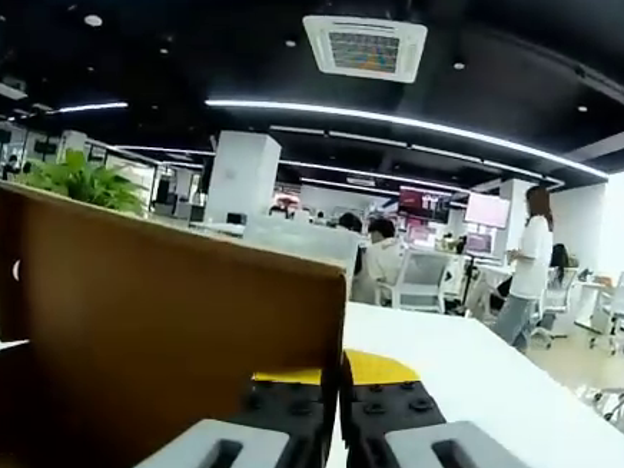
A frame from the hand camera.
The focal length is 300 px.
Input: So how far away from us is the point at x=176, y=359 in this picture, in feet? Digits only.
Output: 0.4
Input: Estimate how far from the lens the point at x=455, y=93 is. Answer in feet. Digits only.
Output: 9.5
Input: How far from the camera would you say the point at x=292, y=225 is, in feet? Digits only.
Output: 3.9
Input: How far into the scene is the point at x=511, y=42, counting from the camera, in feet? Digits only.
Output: 5.8
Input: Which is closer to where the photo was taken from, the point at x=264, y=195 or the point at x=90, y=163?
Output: point at x=90, y=163
